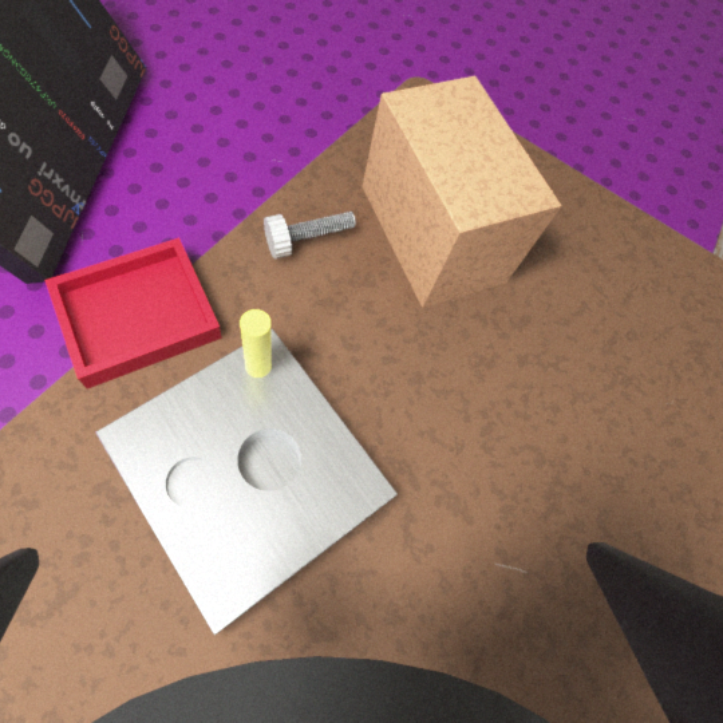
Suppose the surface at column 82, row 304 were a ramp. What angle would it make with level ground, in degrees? 0
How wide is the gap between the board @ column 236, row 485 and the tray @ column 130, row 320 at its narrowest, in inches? 0.6
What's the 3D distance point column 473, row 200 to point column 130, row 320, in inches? 7.4
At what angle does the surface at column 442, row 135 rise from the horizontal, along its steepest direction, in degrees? 0
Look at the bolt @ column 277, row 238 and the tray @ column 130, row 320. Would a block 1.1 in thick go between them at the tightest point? Yep
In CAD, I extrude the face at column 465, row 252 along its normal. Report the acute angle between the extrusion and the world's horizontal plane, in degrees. 0
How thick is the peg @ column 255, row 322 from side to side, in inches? 0.5
